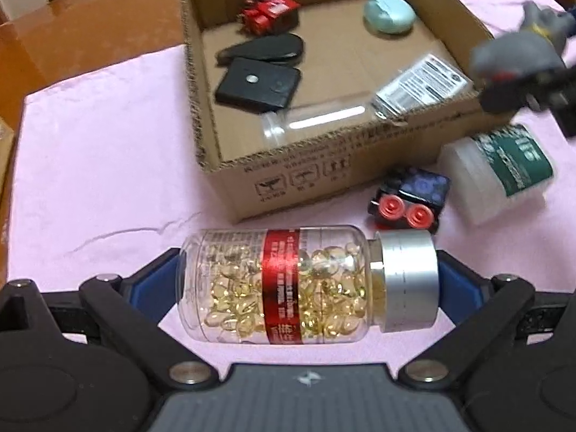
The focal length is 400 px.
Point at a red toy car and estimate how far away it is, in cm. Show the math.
Location: (266, 14)
Opposite edges: (239, 13), (298, 13)
Size in pixels = 298 − 239 = 59 px
Actual size ≈ 6.2 cm
Distance = focal length × actual size ÷ size in pixels = 400 × 6.2 ÷ 59 = 42.0 cm
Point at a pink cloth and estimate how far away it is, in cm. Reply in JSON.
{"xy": [111, 189], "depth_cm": 32.2}
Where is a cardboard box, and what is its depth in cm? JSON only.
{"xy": [347, 60], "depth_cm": 38.1}
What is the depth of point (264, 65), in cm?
35.7
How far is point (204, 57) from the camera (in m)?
0.39
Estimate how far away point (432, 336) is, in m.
0.24
